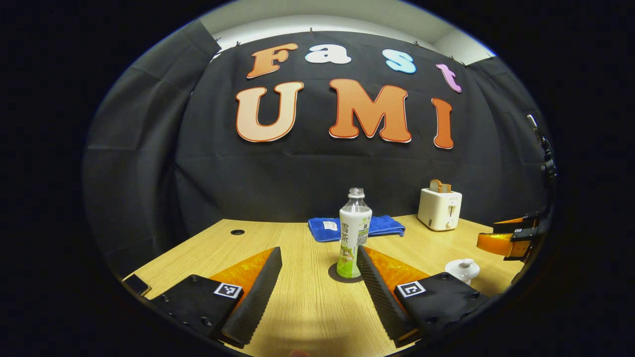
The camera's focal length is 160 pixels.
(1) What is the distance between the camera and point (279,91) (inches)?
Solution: 23.2 in
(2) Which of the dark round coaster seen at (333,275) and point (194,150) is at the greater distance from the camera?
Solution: point (194,150)
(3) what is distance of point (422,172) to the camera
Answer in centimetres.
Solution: 62.8 cm
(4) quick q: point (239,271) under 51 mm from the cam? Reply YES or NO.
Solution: NO
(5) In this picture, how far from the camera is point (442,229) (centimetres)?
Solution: 43.8 cm
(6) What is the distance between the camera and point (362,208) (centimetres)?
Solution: 26.8 cm
